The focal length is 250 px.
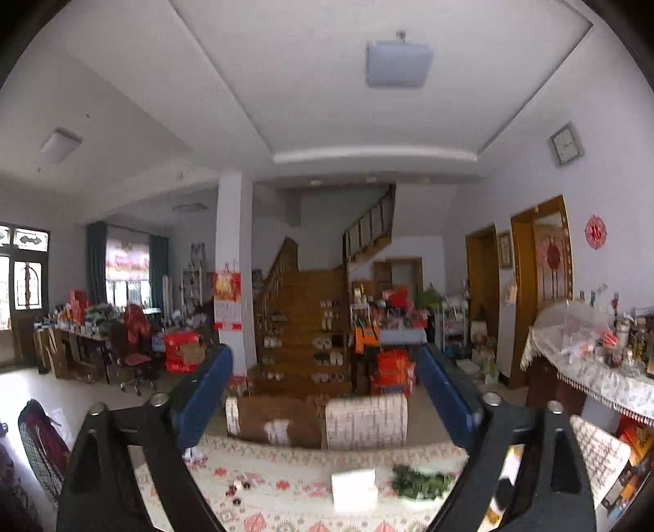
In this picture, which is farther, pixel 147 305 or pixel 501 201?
pixel 147 305

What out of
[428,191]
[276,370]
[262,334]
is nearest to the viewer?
[276,370]

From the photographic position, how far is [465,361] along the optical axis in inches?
125.91

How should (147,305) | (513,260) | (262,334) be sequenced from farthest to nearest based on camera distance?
(147,305) > (262,334) > (513,260)

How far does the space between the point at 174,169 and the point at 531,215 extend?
4.50 meters

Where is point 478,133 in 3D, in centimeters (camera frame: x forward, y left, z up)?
(188.7, -153.3, 143.2)

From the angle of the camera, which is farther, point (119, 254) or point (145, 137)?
point (119, 254)

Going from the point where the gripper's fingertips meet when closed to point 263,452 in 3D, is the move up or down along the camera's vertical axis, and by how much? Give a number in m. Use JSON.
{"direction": "down", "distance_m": 0.678}

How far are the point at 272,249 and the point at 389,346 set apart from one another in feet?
10.20

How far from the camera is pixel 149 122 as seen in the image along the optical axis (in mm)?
1674

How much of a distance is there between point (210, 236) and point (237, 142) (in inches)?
179.78

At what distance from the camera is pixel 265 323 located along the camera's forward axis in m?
3.82

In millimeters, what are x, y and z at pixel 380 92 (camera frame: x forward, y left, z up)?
(1499, -410, 1383)

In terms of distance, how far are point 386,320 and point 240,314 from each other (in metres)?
1.79

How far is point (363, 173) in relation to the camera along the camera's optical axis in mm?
3100

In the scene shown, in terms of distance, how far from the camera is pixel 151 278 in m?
5.52

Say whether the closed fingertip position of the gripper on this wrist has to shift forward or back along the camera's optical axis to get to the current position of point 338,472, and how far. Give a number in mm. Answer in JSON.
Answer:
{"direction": "forward", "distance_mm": 572}

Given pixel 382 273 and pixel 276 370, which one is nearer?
pixel 276 370

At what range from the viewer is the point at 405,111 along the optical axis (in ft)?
5.65

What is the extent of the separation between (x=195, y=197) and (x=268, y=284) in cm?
247.2

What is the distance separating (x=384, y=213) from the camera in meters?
4.80

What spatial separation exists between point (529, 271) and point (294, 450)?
9.828ft

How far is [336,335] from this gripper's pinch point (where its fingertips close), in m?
3.46

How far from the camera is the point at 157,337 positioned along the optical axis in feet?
9.79

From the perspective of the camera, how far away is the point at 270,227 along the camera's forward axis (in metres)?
5.05

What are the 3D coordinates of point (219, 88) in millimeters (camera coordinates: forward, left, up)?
(1227, 716, 1257)

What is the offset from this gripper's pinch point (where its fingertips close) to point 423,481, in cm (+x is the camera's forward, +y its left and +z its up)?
(40.6, -29.9, -59.7)
